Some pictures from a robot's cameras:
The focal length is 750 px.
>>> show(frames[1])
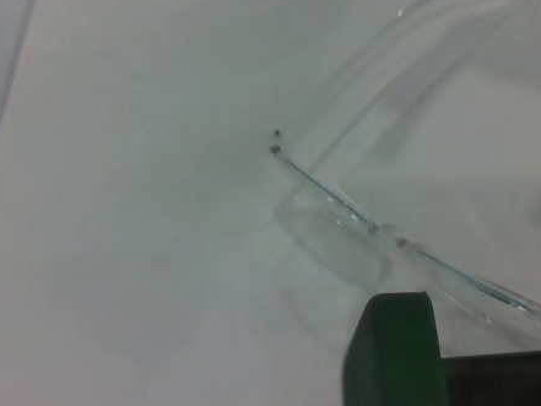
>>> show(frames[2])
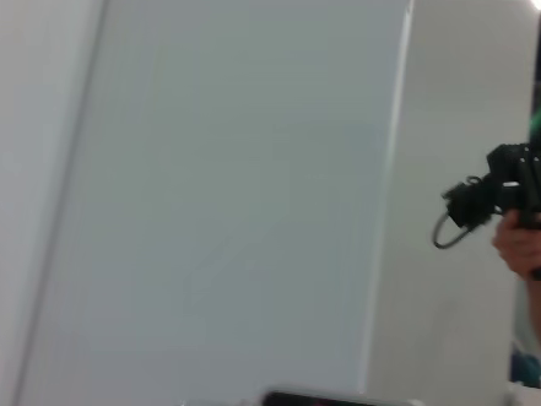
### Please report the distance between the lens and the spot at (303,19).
89.9 centimeters

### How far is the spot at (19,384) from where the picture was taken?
85.5 centimeters

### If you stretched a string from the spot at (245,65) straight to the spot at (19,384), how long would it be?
45.6 centimeters

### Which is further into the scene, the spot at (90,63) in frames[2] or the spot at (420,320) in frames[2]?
the spot at (420,320) in frames[2]

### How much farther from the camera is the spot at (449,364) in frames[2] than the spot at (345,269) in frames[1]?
131.2 centimeters

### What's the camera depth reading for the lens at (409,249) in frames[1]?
31.6 centimeters

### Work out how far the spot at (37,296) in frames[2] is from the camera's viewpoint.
87.0 centimeters

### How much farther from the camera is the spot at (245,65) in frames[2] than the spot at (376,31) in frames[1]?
51.3 centimeters

